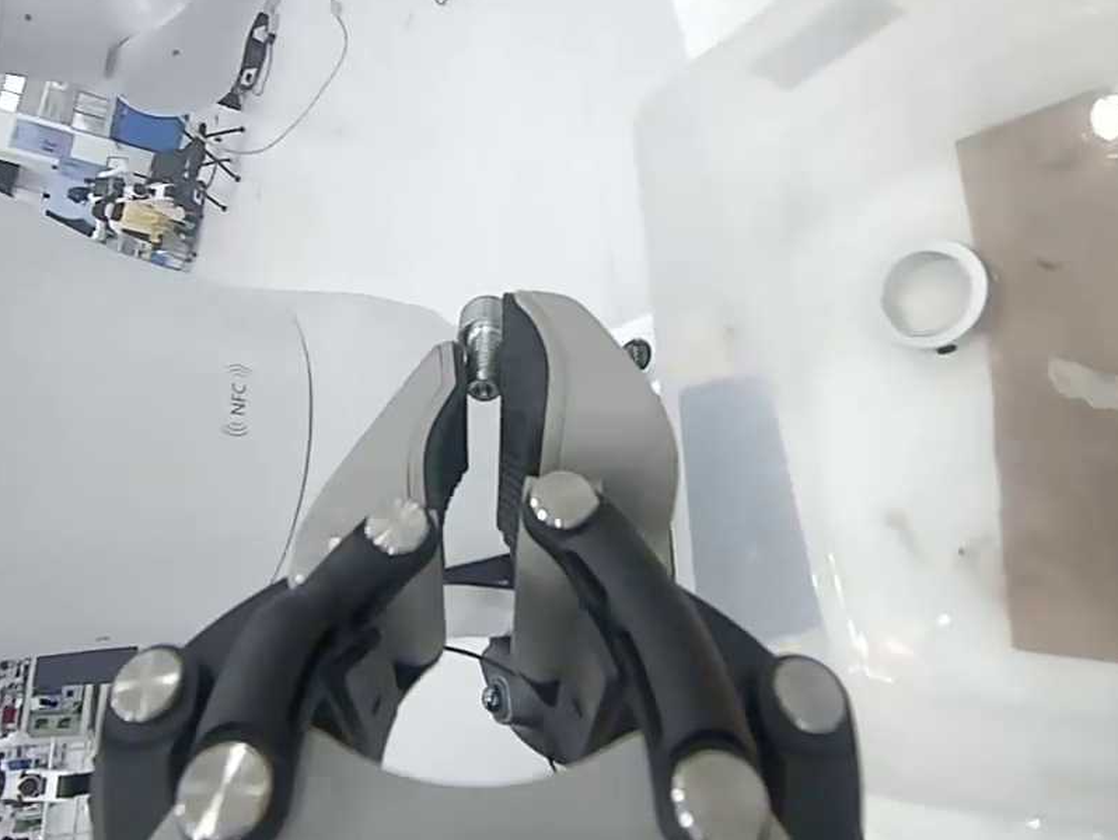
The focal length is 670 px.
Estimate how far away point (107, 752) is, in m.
0.066
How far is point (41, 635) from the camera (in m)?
0.298
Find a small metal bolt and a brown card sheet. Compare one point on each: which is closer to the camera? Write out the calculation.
Small metal bolt: pixel (479, 328), depth ≈ 12.8 cm
Brown card sheet: pixel (1080, 504), depth ≈ 24.1 cm
Compare the depths: 12.8 < 24.1
Closer: small metal bolt
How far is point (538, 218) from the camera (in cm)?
187.3
